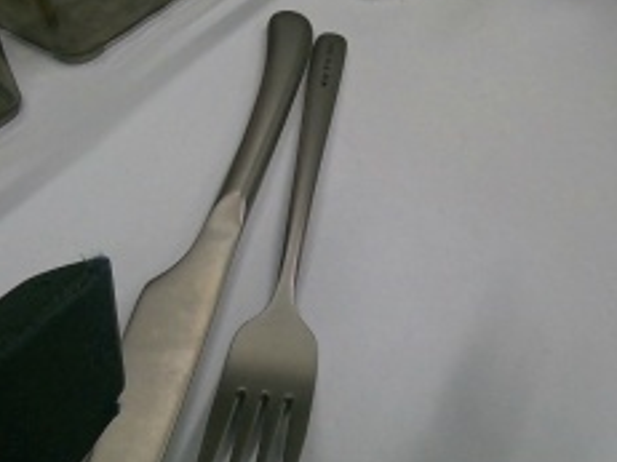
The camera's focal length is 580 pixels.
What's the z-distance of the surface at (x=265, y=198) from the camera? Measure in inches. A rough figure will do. I'd say 7 inches.
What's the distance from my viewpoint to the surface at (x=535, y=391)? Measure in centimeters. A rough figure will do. Around 15 centimeters.
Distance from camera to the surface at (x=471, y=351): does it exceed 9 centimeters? Yes
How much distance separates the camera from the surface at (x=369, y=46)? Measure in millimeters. Depth: 243 millimeters.
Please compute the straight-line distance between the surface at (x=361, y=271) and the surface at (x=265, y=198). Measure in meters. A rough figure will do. 0.04 meters or so.
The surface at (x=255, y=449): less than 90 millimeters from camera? No
